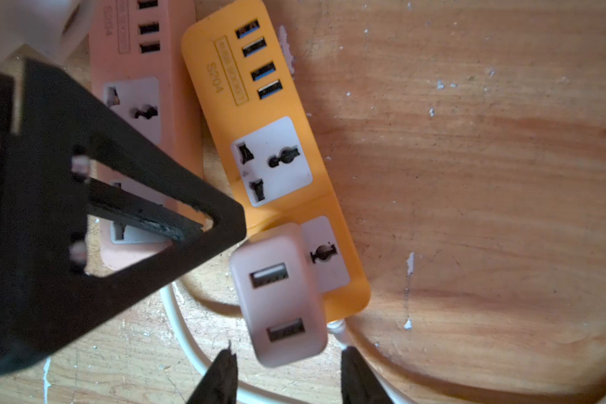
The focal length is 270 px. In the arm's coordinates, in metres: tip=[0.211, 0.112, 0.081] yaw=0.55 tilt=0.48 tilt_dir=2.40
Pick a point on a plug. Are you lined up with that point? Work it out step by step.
Plug: at (280, 295)
Going straight down, the gripper lands at: (293, 347)
Gap right in the image ≈ -0.006 m
Gap up in the image ≈ 0.019 m
Image right, in the arm's axes = (cos(yaw), sin(yaw)) = (cos(0.55), sin(0.55)) = (0.853, 0.523)
Image up, in the arm's axes = (-sin(yaw), cos(yaw)) = (-0.523, 0.853)
Move = gap right × image right + gap up × image up = -0.006 × (0.853, 0.523) + 0.019 × (-0.523, 0.853) = (-0.015, 0.013) m
Target = tip + move = (0.211, 0.112) + (-0.015, 0.013) = (0.196, 0.125) m
Length of the move = √((-0.015)² + 0.013²) = 0.01985 m
Lined up (within 0.02 m)? 0.01985 < 0.02, so yes
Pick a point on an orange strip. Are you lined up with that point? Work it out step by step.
Orange strip: at (215, 114)
Going straight down, the gripper lands at: (293, 347)
Gap right in the image ≈ -0.045 m
Gap up in the image ≈ 0.097 m
Image right, in the arm's axes = (cos(yaw), sin(yaw)) = (cos(0.55), sin(0.55)) = (0.853, 0.523)
Image up, in the arm's axes = (-sin(yaw), cos(yaw)) = (-0.523, 0.853)
Move = gap right × image right + gap up × image up = -0.045 × (0.853, 0.523) + 0.097 × (-0.523, 0.853) = (-0.089, 0.059) m
Target = tip + move = (0.211, 0.112) + (-0.089, 0.059) = (0.122, 0.171) m
Length of the move = √((-0.089)² + 0.059²) = 0.107 m
Lined up (within 0.02 m)? 0.107 ≥ 0.02, so no
